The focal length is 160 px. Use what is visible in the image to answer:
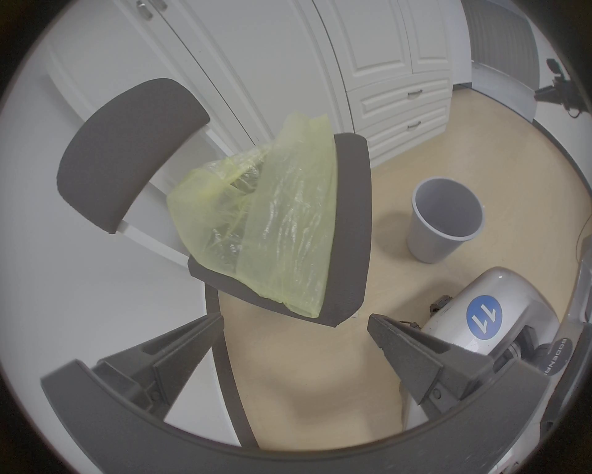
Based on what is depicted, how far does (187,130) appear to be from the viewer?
29.7cm

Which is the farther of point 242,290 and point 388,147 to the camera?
point 388,147

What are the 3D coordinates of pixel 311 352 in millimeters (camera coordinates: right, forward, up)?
(57, 507, -423)

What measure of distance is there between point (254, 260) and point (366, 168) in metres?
0.239

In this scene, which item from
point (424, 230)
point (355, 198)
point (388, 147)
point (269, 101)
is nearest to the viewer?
point (355, 198)

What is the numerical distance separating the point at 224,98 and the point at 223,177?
0.333 meters

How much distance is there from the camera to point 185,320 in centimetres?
54.1

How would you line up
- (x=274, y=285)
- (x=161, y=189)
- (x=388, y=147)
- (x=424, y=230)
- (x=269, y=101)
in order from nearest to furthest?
(x=274, y=285), (x=424, y=230), (x=269, y=101), (x=161, y=189), (x=388, y=147)

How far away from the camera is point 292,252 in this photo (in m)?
0.151

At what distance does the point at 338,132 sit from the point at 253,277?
2.229 feet

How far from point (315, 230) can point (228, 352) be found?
792mm

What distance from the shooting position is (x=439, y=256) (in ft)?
1.353

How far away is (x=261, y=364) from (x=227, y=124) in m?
0.907

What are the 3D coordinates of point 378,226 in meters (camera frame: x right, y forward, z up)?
(0.356, 0.644, 0.049)

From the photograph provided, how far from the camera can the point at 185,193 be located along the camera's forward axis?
20.2cm

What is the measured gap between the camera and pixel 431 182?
39.8cm

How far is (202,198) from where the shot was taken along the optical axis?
0.703ft

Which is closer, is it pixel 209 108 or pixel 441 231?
pixel 209 108

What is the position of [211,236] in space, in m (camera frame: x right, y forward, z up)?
(-0.108, 0.189, 0.002)

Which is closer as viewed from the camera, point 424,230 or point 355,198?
point 355,198

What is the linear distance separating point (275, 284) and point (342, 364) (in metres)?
0.530

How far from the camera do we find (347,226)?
0.206m

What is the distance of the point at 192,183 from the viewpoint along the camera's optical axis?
0.216 m
